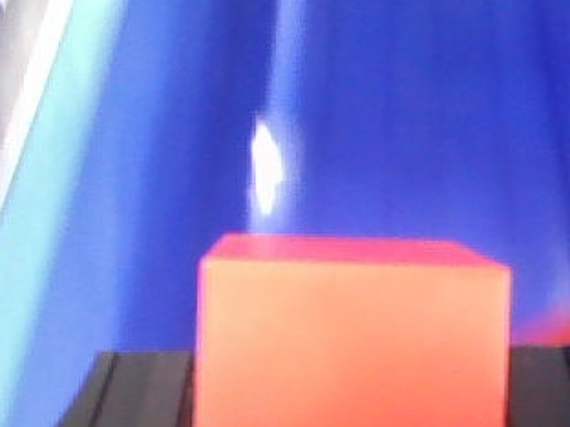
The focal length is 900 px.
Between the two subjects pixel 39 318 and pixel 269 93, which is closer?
pixel 39 318

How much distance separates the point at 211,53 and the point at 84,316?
8.01 inches

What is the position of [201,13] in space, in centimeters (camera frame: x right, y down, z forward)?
(-3.9, -9.5, 42.8)

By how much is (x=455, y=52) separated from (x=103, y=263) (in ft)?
0.969

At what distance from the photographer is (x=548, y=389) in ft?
0.342

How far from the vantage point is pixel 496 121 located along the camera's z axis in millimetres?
486

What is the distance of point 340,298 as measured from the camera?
0.096 metres

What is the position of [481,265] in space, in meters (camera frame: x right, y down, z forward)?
(0.022, 0.006, 0.098)

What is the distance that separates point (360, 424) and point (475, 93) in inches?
16.58

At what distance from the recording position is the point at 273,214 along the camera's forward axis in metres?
0.455

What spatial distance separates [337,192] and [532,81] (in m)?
0.137

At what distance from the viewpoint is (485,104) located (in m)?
0.494

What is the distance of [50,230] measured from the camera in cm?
25.3

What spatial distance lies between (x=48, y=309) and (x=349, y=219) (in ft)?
0.736

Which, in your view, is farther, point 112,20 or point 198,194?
point 198,194

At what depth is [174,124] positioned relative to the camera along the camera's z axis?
1.263ft

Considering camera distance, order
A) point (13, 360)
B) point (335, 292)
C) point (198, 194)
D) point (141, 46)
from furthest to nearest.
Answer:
point (198, 194) → point (141, 46) → point (13, 360) → point (335, 292)

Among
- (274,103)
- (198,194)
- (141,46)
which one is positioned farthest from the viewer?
(274,103)

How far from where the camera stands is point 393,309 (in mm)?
97

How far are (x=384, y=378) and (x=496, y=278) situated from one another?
0.053ft

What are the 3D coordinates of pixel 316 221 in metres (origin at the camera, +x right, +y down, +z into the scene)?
(0.016, 0.004, 0.451)

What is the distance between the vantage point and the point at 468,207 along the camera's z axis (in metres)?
0.452
